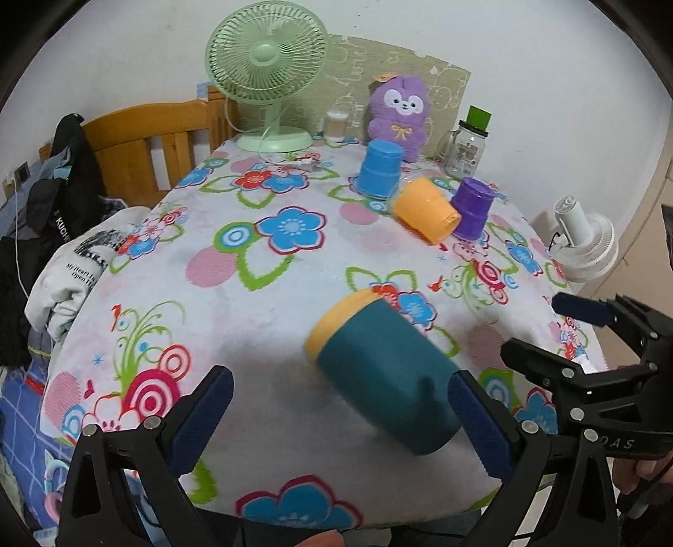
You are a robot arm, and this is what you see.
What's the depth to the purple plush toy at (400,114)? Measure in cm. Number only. 45.4
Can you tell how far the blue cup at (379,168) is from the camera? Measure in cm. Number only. 33.5
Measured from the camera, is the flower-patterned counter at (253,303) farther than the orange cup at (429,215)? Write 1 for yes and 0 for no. 0
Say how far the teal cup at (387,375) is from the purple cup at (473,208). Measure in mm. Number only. 280
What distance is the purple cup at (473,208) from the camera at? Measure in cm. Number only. 30.6
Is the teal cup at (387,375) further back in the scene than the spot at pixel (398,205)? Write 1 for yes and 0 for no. 0
